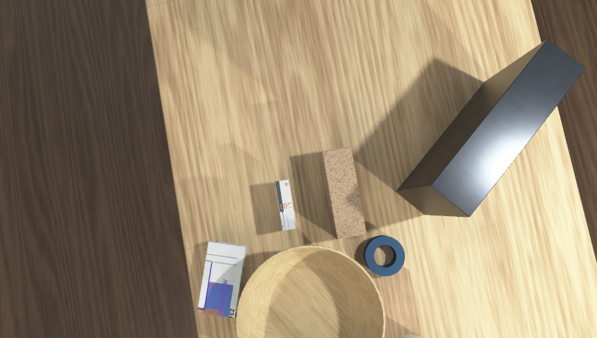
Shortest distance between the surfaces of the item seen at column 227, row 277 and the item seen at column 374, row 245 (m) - 0.17 m
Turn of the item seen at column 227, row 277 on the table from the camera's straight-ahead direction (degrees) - 8 deg
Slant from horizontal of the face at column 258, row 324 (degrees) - 50 deg
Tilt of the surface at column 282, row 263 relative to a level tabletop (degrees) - 52 deg
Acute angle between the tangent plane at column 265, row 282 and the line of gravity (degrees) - 40 deg
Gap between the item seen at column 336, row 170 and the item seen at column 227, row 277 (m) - 0.13 m
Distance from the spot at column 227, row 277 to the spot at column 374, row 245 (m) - 0.21 m
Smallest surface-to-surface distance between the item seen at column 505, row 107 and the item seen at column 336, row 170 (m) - 0.06 m
